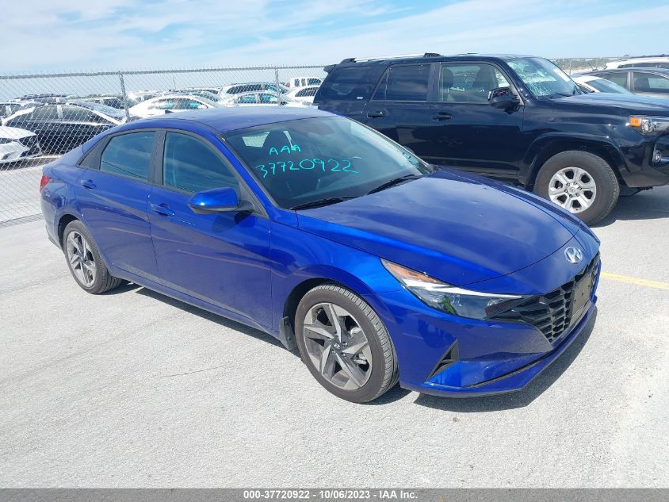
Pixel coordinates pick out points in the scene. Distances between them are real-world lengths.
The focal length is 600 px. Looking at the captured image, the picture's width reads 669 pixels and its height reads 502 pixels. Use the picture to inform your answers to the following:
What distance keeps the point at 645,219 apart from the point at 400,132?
120 inches

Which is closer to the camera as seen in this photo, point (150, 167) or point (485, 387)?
point (485, 387)

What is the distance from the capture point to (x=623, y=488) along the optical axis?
256 cm

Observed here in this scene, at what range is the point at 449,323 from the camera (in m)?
2.88

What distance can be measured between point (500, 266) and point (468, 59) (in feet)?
16.1

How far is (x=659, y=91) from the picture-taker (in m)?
12.6

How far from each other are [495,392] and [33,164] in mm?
13851

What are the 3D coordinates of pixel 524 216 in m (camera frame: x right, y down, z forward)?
(1.16, -0.21, 3.63)

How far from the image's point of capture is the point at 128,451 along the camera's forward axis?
10.1 ft

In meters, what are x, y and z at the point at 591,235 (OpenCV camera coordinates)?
(1.65, -0.10, 3.81)

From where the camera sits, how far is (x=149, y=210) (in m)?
4.33

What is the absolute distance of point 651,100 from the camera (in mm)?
6756

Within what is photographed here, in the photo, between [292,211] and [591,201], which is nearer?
[292,211]

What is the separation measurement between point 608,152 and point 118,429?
5475 millimetres

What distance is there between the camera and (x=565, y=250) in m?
3.35

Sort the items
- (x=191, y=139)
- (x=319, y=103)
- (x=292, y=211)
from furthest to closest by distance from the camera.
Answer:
(x=319, y=103), (x=191, y=139), (x=292, y=211)

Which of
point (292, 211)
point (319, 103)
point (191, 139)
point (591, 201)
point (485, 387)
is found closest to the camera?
point (485, 387)

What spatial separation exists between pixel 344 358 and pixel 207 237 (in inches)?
49.7

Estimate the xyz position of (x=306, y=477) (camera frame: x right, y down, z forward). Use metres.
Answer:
(-0.13, 1.06, 2.80)

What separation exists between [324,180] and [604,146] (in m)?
3.80

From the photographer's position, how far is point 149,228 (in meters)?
4.36

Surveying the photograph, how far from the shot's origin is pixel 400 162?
14.9 ft

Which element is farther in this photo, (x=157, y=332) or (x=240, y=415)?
(x=157, y=332)
